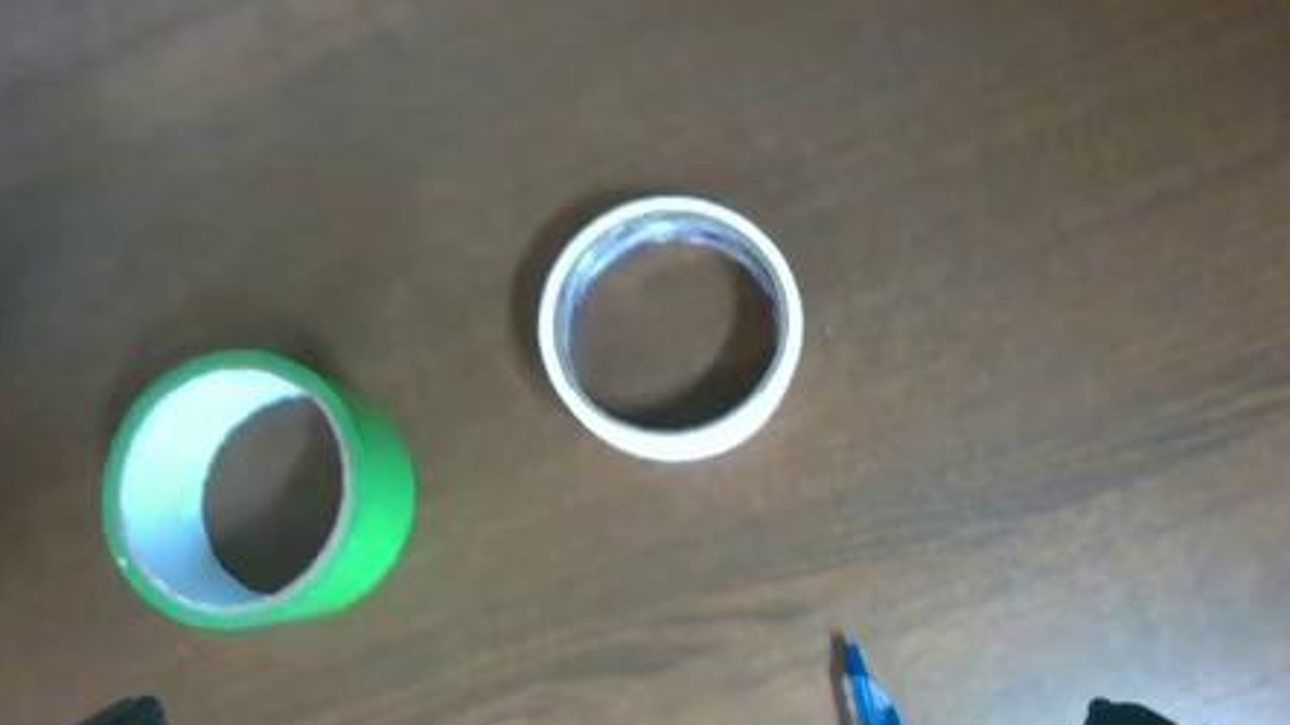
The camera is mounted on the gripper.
Operator: i wonder if the green tape roll is wider than 70 mm
A. Yes
B. No
Robot: A
